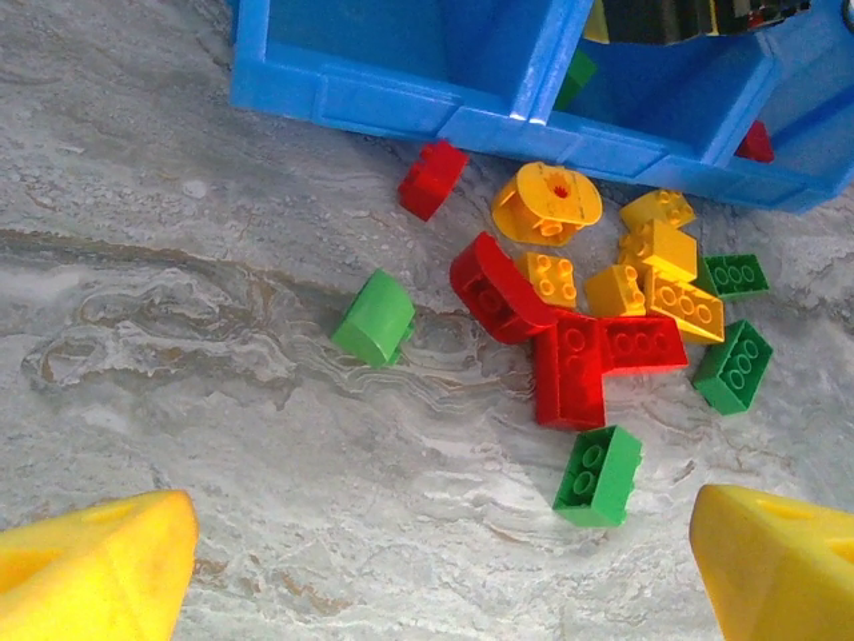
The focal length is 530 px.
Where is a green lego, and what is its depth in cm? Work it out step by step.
Position in the image: (597, 484)
Endpoints: (585, 525), (612, 427)
Size in pixels = √((612 − 585)² + (525 − 427)²) = 102 px
Actual size ≈ 5.2 cm
Distance = focal length × actual size / size in pixels = 530 × 5.2 / 102 = 27.0 cm
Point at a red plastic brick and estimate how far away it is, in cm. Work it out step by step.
Position in the image: (499, 297)
Endpoints: (463, 252), (532, 336)
Size in pixels = √((532 − 463)² + (336 − 252)²) = 109 px
Actual size ≈ 5.8 cm
Distance = focal length × actual size / size in pixels = 530 × 5.8 / 109 = 28.2 cm
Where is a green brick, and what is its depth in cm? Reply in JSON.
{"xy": [734, 366], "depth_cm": 35.1}
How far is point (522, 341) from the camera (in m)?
0.300
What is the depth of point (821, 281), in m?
0.469
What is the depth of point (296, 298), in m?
0.259
